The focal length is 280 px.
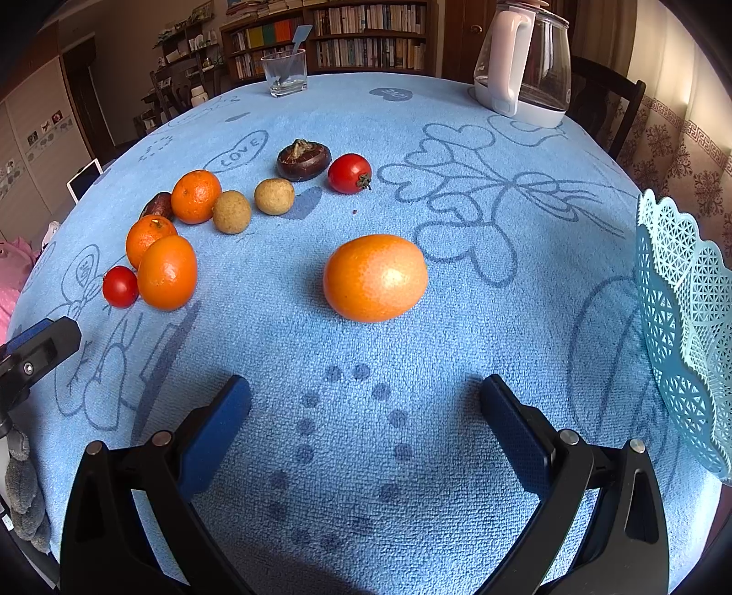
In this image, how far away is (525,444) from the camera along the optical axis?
67 mm

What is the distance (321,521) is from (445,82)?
56.7 cm

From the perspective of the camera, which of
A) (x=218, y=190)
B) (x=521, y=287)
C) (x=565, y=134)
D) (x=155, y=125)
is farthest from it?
(x=155, y=125)

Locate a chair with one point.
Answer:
(604, 110)

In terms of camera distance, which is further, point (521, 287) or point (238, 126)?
point (238, 126)

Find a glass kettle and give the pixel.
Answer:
(526,64)

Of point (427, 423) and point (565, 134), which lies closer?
point (427, 423)

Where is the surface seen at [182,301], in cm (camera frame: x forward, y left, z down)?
(12.8, 9.7, 0.1)

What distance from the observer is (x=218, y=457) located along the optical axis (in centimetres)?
7.3

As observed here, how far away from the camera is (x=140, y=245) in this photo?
0.424 feet

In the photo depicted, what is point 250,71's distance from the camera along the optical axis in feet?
5.211

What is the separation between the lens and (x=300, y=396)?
10.8cm

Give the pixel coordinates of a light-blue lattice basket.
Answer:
(686,321)

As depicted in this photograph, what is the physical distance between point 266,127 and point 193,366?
27.0 centimetres

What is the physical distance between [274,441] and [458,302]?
4.01 inches

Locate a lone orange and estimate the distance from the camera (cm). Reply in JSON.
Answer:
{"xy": [375, 277], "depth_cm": 10.5}

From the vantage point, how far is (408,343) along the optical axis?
12.0cm

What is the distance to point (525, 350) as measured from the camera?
0.372ft

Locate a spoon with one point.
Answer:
(302,34)

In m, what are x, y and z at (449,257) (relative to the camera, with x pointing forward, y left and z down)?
(0.145, -0.046, -0.023)

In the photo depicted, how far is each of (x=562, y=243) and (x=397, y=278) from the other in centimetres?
13.2

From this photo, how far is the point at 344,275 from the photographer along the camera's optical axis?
0.108m
